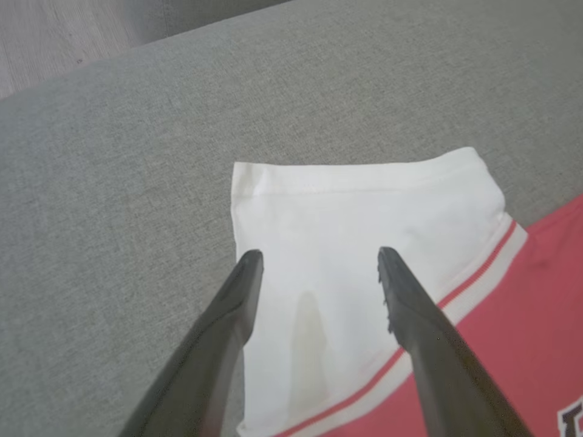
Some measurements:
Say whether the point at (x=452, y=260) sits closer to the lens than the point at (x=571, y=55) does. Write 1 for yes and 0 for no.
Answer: 1
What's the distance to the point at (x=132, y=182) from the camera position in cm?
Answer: 16.4 centimetres, roughly.
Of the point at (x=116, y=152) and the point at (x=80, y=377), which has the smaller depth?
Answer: The point at (x=80, y=377), by the look of it.
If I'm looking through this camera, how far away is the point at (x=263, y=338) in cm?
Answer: It's roughly 13.7 centimetres from the lens.
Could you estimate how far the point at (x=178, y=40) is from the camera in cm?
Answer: I'd say 20.5 centimetres.
